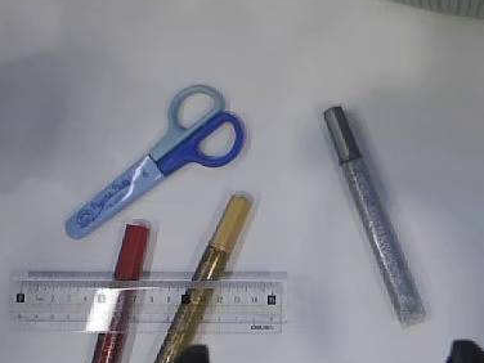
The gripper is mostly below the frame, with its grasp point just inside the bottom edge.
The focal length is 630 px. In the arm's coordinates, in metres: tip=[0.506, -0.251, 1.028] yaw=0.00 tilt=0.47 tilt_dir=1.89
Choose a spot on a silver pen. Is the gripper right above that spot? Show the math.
Silver pen: at (400, 287)
Spot straight below the gripper: (380, 279)
Gap right in the image ≈ 0.011 m
Gap up in the image ≈ -0.004 m
Image right, in the arm's axes = (cos(yaw), sin(yaw)) = (cos(0.00), sin(0.00)) = (1.000, 0.000)
Image up, in the arm's axes = (-sin(yaw), cos(yaw)) = (0.000, 1.000)
Move = gap right × image right + gap up × image up = 0.011 × (1.000, 0.000) + (-0.004) × (0.000, 1.000) = (0.011, -0.004) m
New position = tip + move = (0.506, -0.251) + (0.011, -0.004) = (0.517, -0.255) m
Length of the move = √(0.011² + (-0.004)²) = 0.012 m
Lined up (within 0.02 m)? 0.012 < 0.02, so yes
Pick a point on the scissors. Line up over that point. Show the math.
Scissors: at (178, 148)
Spot straight below the gripper: (380, 279)
Gap right in the image ≈ -0.121 m
Gap up in the image ≈ 0.076 m
Image right, in the arm's axes = (cos(yaw), sin(yaw)) = (cos(0.00), sin(0.00)) = (1.000, 0.000)
Image up, in the arm's axes = (-sin(yaw), cos(yaw)) = (0.000, 1.000)
Move = gap right × image right + gap up × image up = -0.121 × (1.000, 0.000) + 0.076 × (0.000, 1.000) = (-0.121, 0.076) m
New position = tip + move = (0.506, -0.251) + (-0.121, 0.076) = (0.385, -0.175) m
Length of the move = √((-0.121)² + 0.076²) = 0.143 m
Already lined up (within 0.02 m)? 0.143 ≥ 0.02, so no
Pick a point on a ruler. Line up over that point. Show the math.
Ruler: at (49, 300)
Spot straight below the gripper: (380, 279)
Gap right in the image ≈ -0.199 m
Gap up in the image ≈ -0.014 m
Image right, in the arm's axes = (cos(yaw), sin(yaw)) = (cos(0.00), sin(0.00)) = (1.000, 0.000)
Image up, in the arm's axes = (-sin(yaw), cos(yaw)) = (0.000, 1.000)
Move = gap right × image right + gap up × image up = -0.199 × (1.000, 0.000) + (-0.014) × (0.000, 1.000) = (-0.199, -0.014) m
New position = tip + move = (0.506, -0.251) + (-0.199, -0.014) = (0.307, -0.265) m
Length of the move = √((-0.199)² + (-0.014)²) = 0.199 m
Already lined up (within 0.02 m)? 0.199 ≥ 0.02, so no
